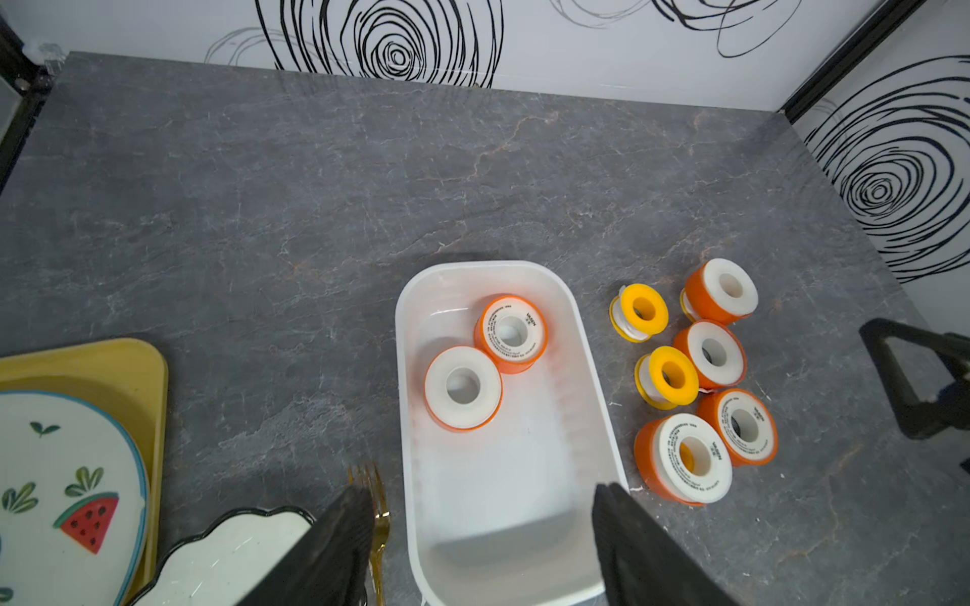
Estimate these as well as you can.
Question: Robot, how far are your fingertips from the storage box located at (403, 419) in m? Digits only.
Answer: 0.164

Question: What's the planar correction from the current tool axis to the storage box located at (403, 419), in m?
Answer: left: 0.057, then down: 0.092

